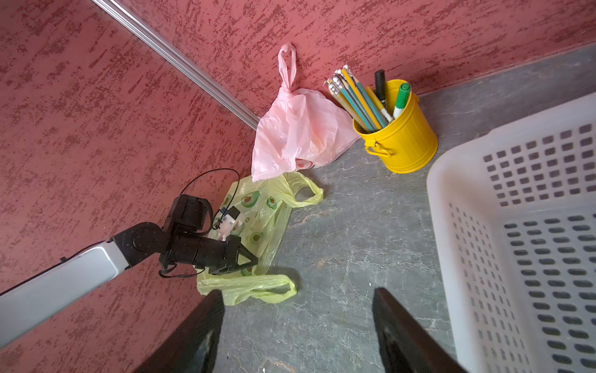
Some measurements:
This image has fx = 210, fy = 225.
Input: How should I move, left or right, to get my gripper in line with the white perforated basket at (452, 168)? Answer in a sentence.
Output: To center on the white perforated basket at (452, 168), the arm must translate right.
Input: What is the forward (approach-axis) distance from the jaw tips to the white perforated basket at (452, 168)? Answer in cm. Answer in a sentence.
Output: Projected onto the approach axis, the distance from the fingertips to the white perforated basket at (452, 168) comes to 14 centimeters.
